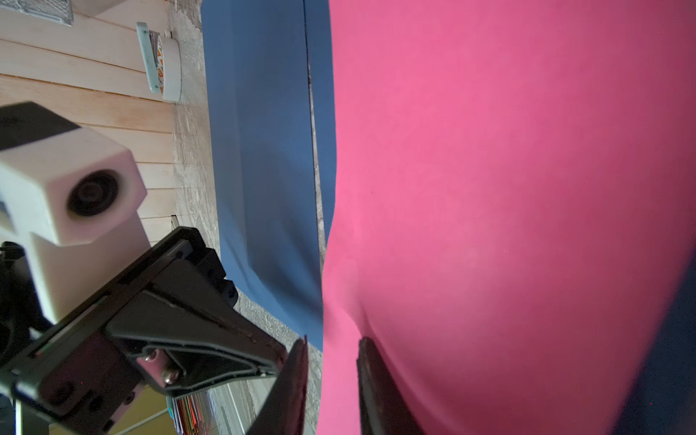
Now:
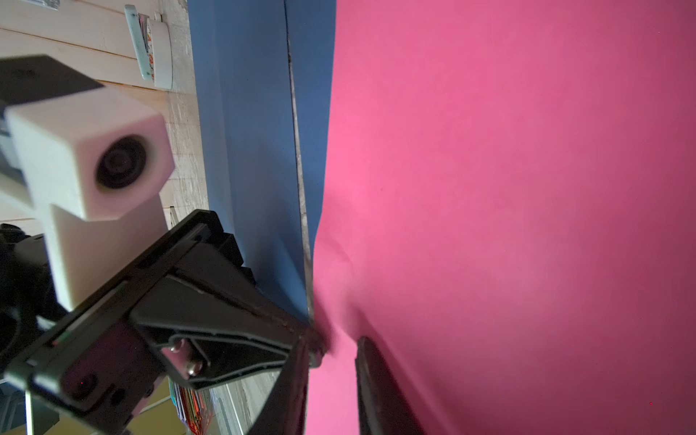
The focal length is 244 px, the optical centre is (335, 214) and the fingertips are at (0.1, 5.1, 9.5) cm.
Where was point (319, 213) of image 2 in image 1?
[332, 218]
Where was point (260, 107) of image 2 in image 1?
[279, 122]
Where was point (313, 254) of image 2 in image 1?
[325, 256]
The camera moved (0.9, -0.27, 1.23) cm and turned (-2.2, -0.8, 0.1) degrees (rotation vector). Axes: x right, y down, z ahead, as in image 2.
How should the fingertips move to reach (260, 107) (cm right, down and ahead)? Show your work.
In image 1: (279, 122)
Lens distortion: small
Without the rotation = (279, 122) rotated by (2.2, 0.8, -0.1) degrees = (282, 112)
Shift in x = 282 - 260 = 22 px
Pixels from centre = 282 - 335 = -53 px
Depth = (focal length · move right - pixels from centre · move ahead) / shift = (244 · 0.9 - (-53) · 1.23) / 22 = (219.6 - (-65.19)) / 22 = 284.79 / 22 = 12.9 cm
Right of the camera ≈ -4.0 cm
Down from the camera ≈ -5.3 cm
From the fingertips = (right, down, depth) - fingertips = (-4.0, -5.3, 12.9) - (0.1, 5.1, 9.5) = (-4.1, -10.4, 3.4) cm
Between the fingers? no
